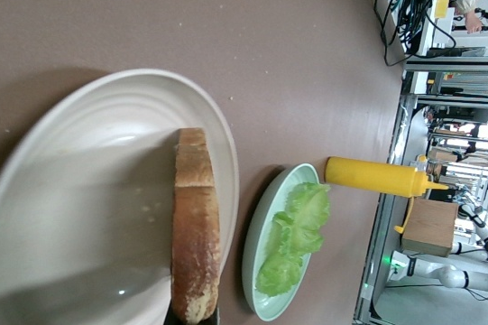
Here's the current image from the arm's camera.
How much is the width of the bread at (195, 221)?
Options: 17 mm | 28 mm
17 mm
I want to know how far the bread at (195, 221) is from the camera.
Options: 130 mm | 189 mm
130 mm
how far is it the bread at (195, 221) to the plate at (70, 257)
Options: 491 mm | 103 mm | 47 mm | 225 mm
103 mm
